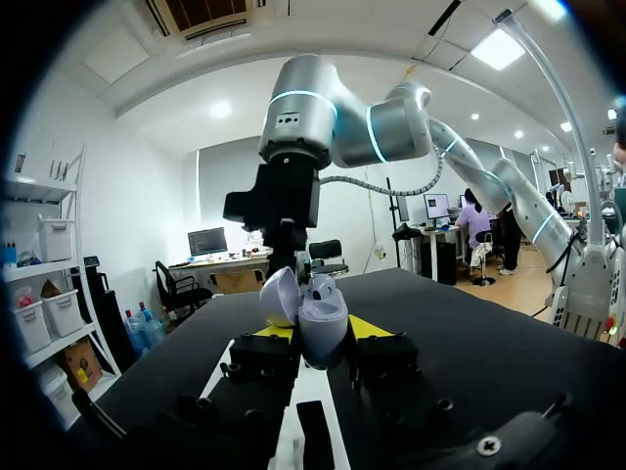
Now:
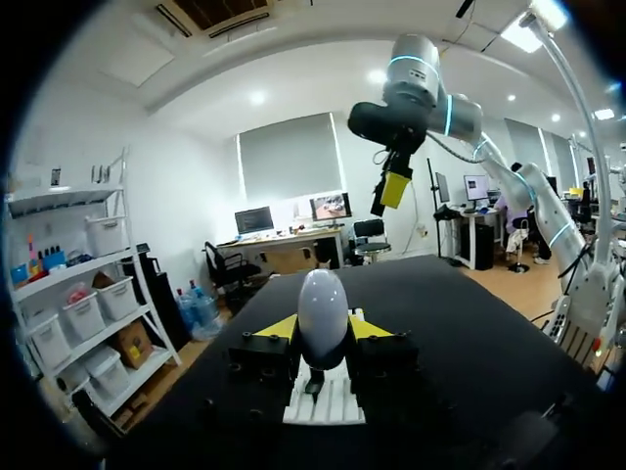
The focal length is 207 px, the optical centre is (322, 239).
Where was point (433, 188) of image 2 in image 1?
[392, 207]
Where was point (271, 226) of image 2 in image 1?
[224, 249]
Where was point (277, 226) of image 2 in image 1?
[230, 249]
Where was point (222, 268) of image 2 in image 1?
[173, 291]
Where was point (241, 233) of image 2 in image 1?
[193, 255]
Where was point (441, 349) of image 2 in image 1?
[440, 374]
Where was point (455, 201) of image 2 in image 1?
[415, 220]
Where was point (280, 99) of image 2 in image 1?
[241, 115]
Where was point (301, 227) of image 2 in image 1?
[255, 250]
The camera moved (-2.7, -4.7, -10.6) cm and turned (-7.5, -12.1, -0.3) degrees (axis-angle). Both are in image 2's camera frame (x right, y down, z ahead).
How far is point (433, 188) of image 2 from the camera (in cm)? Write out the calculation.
Same point in image 1: (392, 207)
Lens distortion: too large to triangulate
Depth by eye ≈ 221.4 cm
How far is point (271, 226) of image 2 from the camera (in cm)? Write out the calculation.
Same point in image 1: (224, 249)
Lens distortion: too large to triangulate
Depth by eye ≈ 291.5 cm
